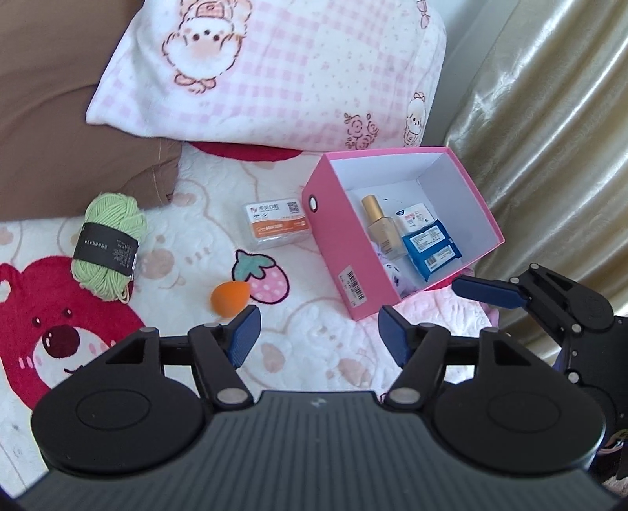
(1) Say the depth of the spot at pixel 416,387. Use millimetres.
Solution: ~63 mm
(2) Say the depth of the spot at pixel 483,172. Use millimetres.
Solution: ~764 mm
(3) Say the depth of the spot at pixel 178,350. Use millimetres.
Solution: ~90 mm
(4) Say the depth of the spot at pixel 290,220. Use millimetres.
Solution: ~388 mm
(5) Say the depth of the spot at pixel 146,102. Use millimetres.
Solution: ~267 mm
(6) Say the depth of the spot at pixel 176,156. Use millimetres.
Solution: ~357 mm
